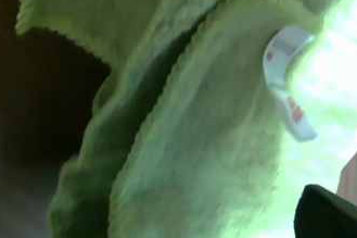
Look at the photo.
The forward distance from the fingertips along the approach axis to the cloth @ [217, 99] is 1.6 centimeters.
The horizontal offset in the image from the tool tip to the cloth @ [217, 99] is 2.5 centimeters right.
